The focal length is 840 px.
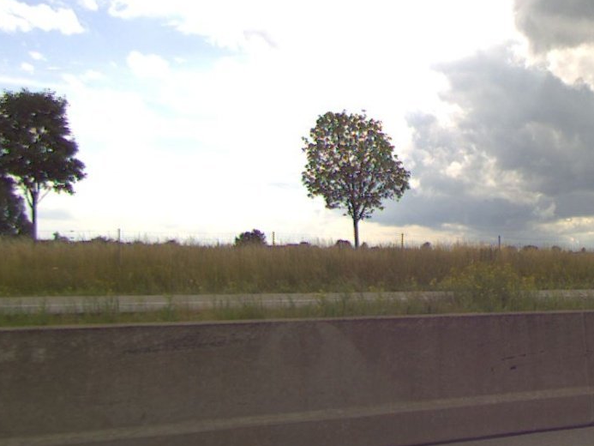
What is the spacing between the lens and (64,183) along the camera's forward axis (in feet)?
121

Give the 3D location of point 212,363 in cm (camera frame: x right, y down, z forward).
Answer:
(-53, 88, 567)

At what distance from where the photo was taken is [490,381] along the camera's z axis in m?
6.42

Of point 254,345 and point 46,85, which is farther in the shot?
point 46,85

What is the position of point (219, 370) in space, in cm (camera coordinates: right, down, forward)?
(-48, 92, 566)

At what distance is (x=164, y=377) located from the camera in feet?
18.3

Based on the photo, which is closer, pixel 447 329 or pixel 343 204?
pixel 447 329

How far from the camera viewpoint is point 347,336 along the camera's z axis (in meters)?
6.02

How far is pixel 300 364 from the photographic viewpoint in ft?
19.3

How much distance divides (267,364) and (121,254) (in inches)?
924

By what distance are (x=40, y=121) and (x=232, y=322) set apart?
32676mm

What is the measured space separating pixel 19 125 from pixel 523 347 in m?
31.5

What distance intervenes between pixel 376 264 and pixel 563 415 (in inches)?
941

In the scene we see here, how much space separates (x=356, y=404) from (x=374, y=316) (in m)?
0.63

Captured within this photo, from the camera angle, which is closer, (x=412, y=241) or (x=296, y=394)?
(x=296, y=394)

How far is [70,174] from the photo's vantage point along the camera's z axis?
36.4 metres

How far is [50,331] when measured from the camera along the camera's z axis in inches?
210

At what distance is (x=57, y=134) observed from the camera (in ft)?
116

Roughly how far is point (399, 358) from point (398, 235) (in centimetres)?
2682

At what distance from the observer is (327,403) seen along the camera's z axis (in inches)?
232

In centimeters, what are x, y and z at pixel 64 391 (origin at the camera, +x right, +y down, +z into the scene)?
(-136, 97, 534)

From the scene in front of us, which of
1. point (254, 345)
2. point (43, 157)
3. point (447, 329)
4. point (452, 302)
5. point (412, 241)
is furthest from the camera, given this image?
point (43, 157)

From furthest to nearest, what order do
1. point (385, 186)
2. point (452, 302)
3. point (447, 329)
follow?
point (385, 186) → point (452, 302) → point (447, 329)
